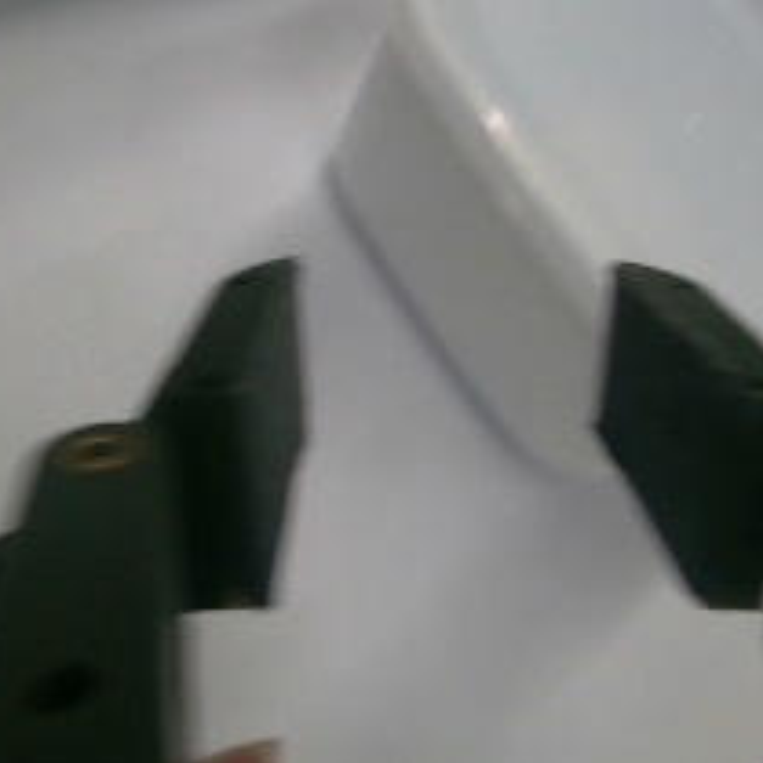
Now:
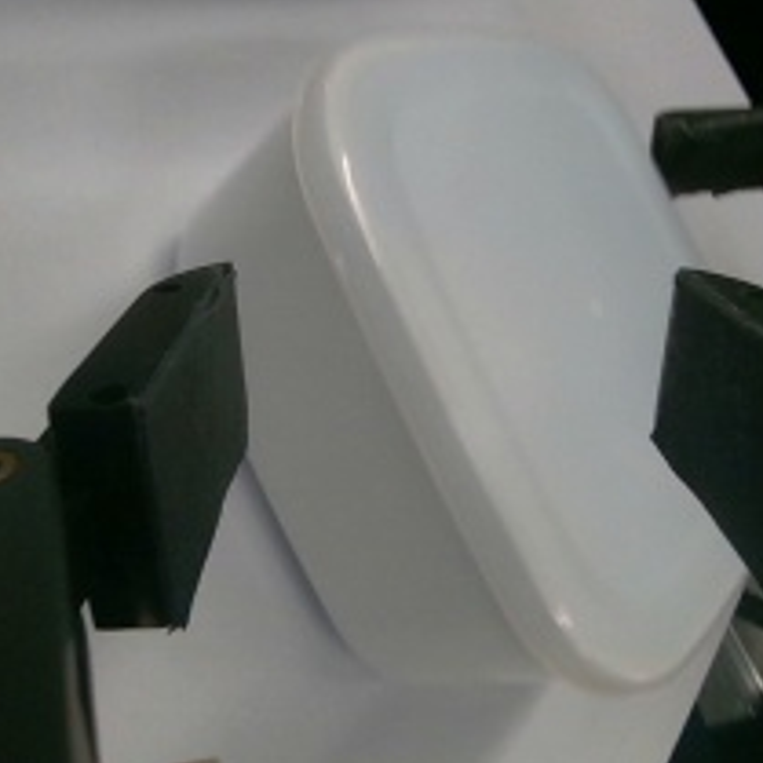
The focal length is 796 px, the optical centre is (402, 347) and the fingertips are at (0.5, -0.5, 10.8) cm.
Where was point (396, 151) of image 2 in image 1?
[484, 23]
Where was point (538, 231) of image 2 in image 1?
[635, 60]
